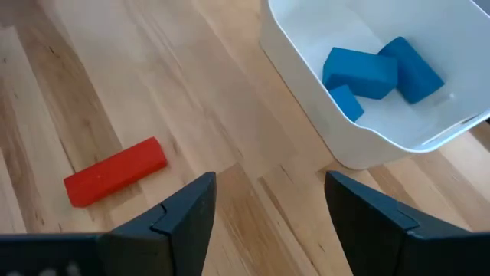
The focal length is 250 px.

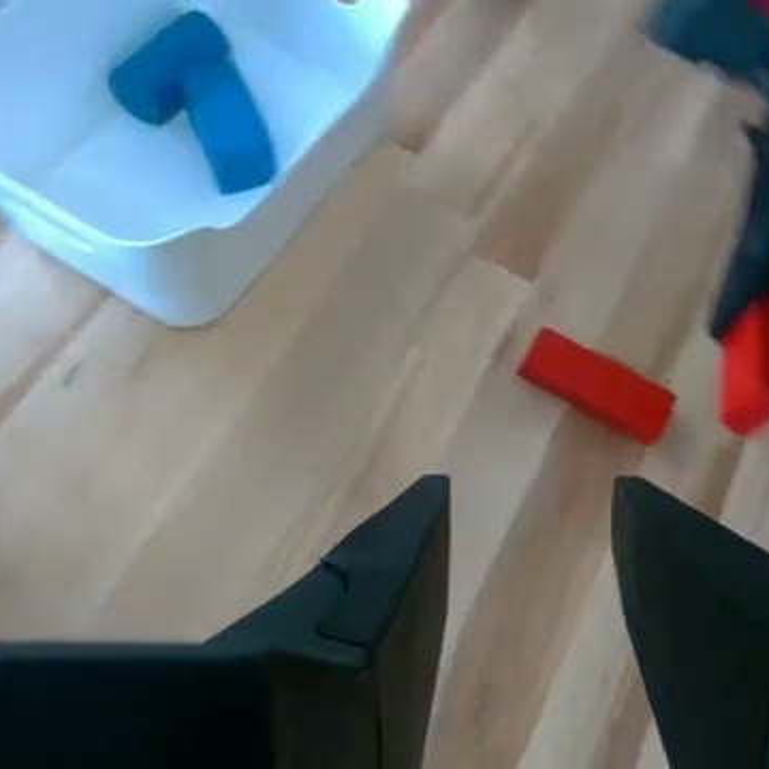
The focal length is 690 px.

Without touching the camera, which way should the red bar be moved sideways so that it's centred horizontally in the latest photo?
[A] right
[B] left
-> B
